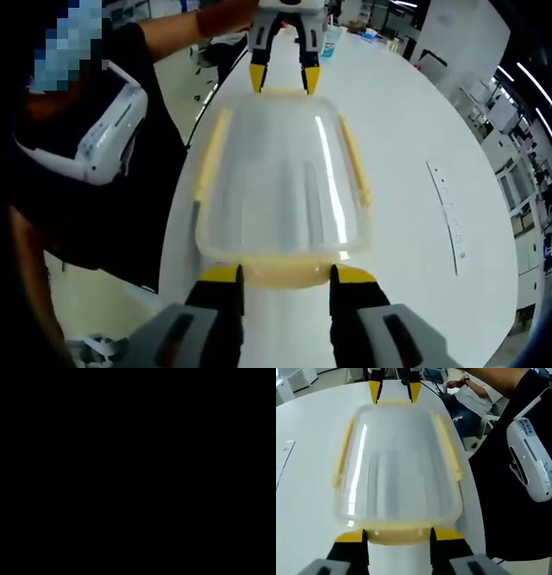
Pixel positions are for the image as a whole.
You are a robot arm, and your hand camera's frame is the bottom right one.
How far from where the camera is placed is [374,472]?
22.7 centimetres

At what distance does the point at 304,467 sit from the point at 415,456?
0.310 m

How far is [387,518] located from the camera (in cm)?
19.0

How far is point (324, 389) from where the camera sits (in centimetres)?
192.0

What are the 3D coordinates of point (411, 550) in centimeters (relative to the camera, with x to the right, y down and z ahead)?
(0.0, 15.1, 21.9)

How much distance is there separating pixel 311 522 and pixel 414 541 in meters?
0.255

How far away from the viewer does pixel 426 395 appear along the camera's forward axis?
500 millimetres

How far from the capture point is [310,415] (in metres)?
0.396

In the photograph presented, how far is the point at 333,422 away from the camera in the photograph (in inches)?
14.68

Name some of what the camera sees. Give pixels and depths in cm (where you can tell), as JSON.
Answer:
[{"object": "clear storage box", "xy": [397, 468]}, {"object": "white table", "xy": [294, 523], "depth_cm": 19.7}, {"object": "white flat strip", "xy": [278, 477]}]

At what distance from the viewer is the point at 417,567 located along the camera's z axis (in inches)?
7.93

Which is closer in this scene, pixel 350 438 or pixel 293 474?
pixel 350 438

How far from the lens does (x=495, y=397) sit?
78.3 centimetres

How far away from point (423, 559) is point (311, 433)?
49.8 centimetres

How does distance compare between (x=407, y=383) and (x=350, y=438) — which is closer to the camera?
(x=350, y=438)

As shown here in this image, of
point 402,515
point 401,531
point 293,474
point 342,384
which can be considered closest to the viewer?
point 401,531

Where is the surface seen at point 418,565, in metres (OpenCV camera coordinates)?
(0.014, 0.178, 0.204)

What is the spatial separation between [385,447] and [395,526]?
173 millimetres
